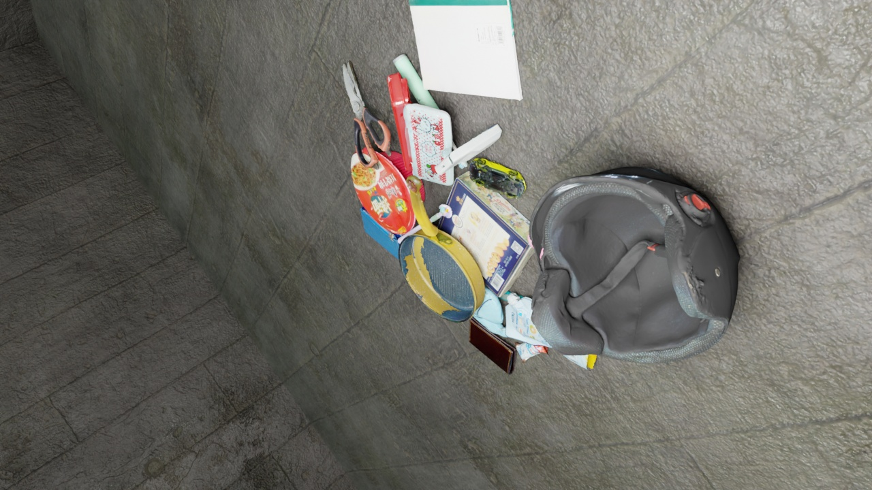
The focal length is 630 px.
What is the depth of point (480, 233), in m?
1.121
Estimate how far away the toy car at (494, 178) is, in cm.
104.9
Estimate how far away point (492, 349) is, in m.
1.334
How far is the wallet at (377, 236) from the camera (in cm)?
142.2
